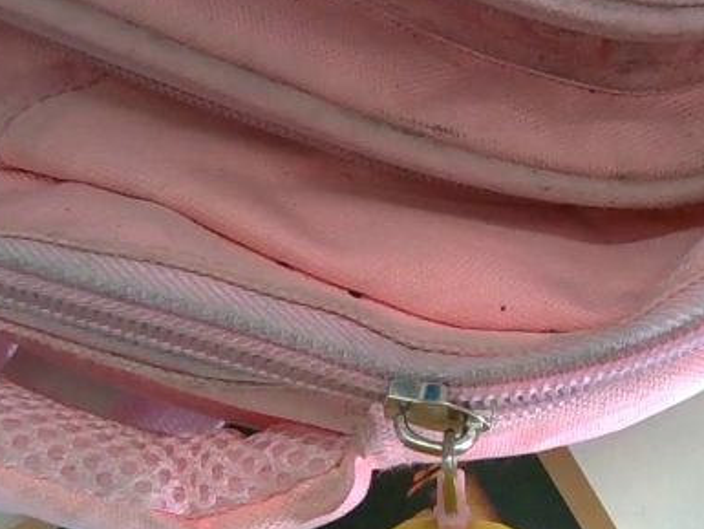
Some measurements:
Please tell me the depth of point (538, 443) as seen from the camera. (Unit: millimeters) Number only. 111
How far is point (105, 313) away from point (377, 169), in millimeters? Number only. 49
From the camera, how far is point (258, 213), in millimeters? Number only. 118
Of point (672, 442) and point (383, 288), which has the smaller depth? point (383, 288)
